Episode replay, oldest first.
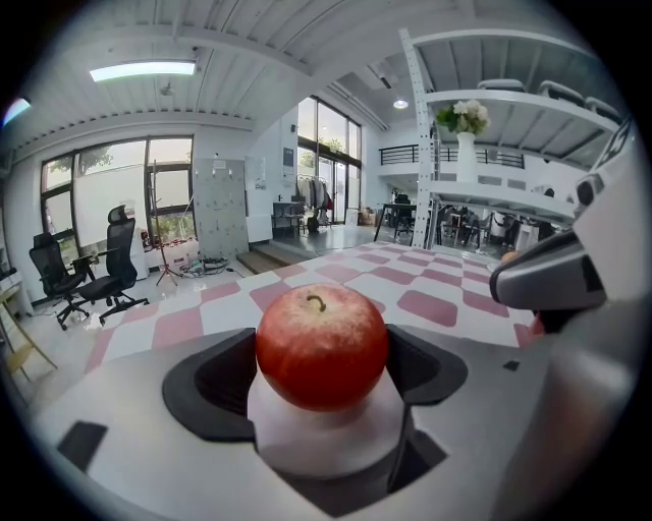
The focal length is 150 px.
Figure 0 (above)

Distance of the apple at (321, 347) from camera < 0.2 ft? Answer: no
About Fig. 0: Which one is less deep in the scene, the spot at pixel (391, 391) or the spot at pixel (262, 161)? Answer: The nearer one is the spot at pixel (391, 391).
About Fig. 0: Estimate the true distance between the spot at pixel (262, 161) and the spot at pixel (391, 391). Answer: Somewhere around 11.7 ft.
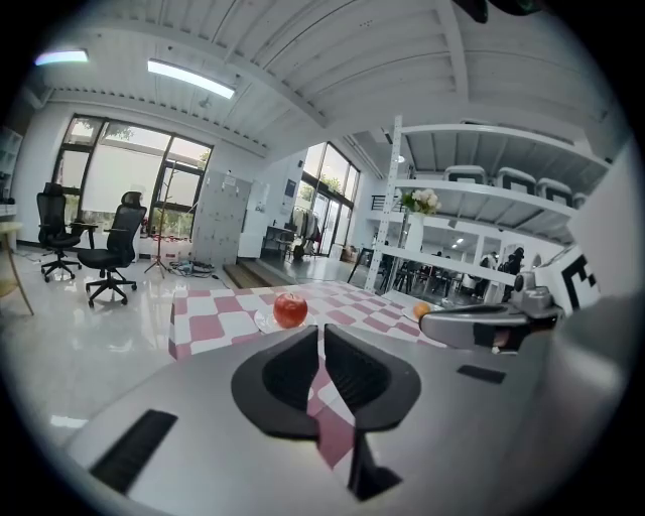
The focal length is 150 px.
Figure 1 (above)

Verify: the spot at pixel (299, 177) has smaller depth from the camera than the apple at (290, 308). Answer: no
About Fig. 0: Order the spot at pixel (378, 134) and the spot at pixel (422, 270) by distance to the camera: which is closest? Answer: The spot at pixel (422, 270), I think.
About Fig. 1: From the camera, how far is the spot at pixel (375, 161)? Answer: Maybe 18.1 ft.
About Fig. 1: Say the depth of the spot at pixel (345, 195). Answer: Maybe 19.9 ft.
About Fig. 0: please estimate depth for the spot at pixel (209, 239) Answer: 7.2 ft or so.
